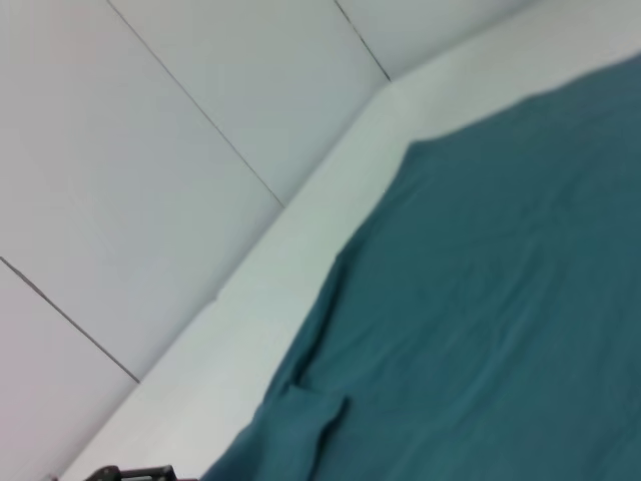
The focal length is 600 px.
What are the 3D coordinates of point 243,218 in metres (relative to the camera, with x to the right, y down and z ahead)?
(-0.141, -0.042, 1.039)

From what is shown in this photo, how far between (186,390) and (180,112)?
1.526ft

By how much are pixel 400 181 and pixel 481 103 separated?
15.7cm

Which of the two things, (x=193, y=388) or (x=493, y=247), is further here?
(x=193, y=388)

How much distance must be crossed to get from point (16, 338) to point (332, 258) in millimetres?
438

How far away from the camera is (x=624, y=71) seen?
0.599 meters

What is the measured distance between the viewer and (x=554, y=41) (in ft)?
2.593

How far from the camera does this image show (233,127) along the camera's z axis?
1044 mm

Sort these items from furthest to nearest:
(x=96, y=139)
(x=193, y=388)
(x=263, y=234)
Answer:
1. (x=263, y=234)
2. (x=96, y=139)
3. (x=193, y=388)

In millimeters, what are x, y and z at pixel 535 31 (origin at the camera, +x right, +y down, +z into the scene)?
(296, -300, 869)

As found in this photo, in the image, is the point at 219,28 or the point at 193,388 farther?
the point at 219,28

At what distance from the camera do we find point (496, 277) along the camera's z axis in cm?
48.3

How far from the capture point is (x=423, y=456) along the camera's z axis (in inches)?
15.17

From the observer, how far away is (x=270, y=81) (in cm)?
109.6

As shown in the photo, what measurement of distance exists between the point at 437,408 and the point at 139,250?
63.5cm

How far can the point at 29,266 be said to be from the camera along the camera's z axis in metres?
0.835

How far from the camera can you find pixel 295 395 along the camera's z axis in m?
0.532
